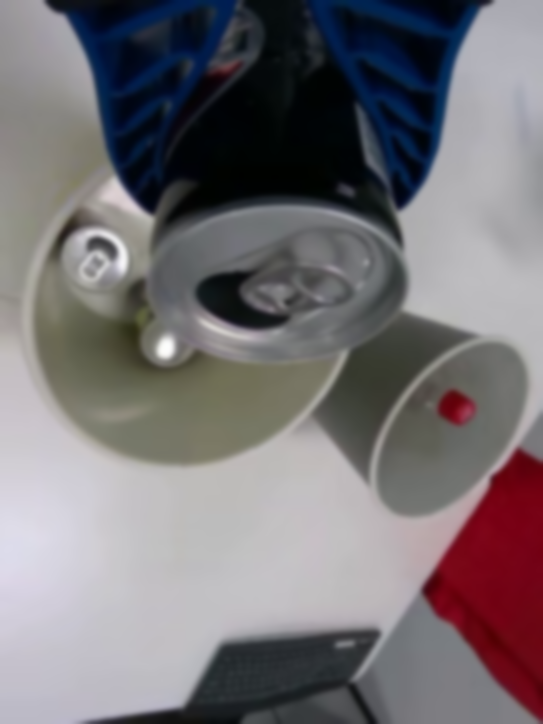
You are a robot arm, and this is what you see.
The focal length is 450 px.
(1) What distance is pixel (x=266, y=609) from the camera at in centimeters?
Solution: 78.6 centimetres
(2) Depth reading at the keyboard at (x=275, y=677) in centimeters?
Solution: 86.4 centimetres
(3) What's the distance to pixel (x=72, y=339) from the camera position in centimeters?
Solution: 33.4 centimetres
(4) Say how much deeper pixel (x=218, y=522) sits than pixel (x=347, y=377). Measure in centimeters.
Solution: 20.1 centimetres
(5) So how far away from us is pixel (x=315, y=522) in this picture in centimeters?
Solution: 74.6 centimetres
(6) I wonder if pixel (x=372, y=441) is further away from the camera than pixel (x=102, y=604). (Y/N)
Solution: N
